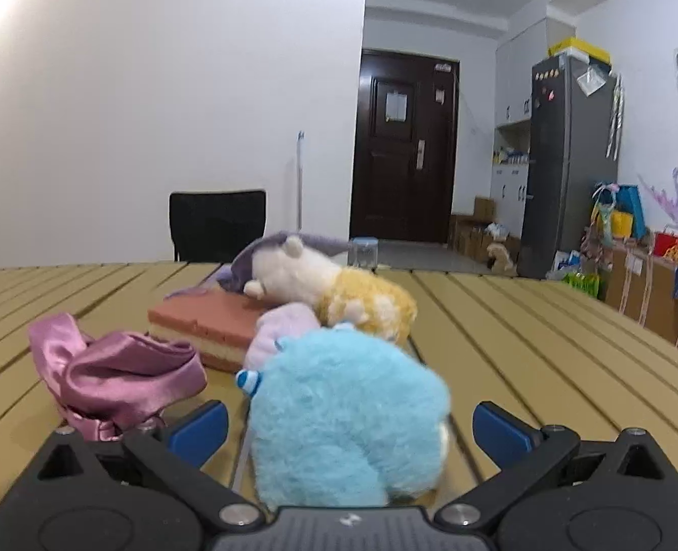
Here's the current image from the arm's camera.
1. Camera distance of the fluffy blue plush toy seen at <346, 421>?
0.12 m.
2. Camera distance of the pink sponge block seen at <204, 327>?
0.25 m.
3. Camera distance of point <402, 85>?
3.67 m.
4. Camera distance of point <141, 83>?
1.54 m.
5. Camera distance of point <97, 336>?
0.30 m.
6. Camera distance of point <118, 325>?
0.32 m.
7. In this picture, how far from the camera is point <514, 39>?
3.08 m.
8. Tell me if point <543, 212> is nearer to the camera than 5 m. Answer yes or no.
Yes.
